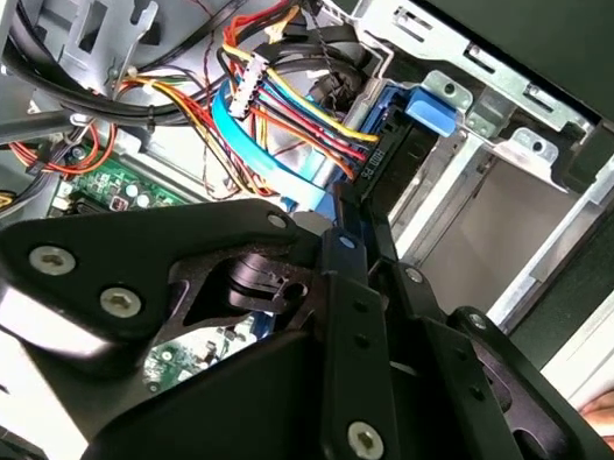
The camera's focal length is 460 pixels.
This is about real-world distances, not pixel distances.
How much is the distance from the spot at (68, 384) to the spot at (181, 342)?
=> 30.2 cm
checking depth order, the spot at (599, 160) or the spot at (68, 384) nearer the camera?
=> the spot at (68, 384)
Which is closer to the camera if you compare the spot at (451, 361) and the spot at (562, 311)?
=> the spot at (451, 361)
